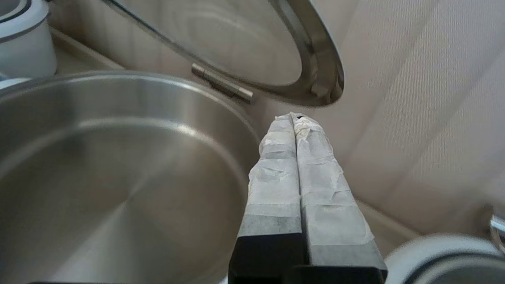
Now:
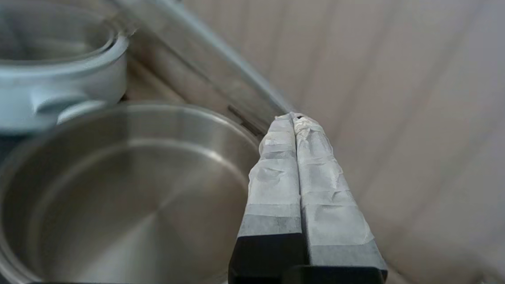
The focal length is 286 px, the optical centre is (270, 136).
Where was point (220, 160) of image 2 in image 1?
[194, 133]
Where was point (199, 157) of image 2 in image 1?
[169, 134]
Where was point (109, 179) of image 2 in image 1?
[59, 172]
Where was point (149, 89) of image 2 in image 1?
[86, 63]
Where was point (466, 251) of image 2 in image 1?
[465, 187]
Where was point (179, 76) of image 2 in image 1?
[123, 45]
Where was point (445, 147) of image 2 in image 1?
[446, 82]
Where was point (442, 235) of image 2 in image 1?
[442, 175]
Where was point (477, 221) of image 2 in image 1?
[478, 154]
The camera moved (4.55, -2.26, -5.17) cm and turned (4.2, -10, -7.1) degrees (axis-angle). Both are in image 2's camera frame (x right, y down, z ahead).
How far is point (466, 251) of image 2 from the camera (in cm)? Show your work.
Same point in image 1: (465, 187)
Lens distortion: small
Corrected for the turn = (465, 187) rotated by (-4.2, 10, 7.1) degrees = (543, 250)
Disparity in x = 543 - 466 = 77 px
Pixels from centre = 543 - 270 = 273 px
Depth = (focal length · move right - pixels from centre · move ahead) / disparity = (286 · 4.55 - 273 · (-5.17)) / 77 = (1301.3 - (-1411.41)) / 77 = 2712.71 / 77 = 35.2 cm
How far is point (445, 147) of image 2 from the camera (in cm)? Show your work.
Same point in image 1: (446, 82)
Lens distortion: small
Corrected for the turn = (446, 82) rotated by (-4.2, 10, 7.1) degrees = (527, 126)
Disparity in x = 527 - 445 = 82 px
Pixels from centre = 527 - 270 = 257 px
Depth = (focal length · move right - pixels from centre · move ahead) / disparity = (286 · 4.55 - 257 · (-5.17)) / 82 = (1301.3 - (-1328.69)) / 82 = 2629.99 / 82 = 32.1 cm
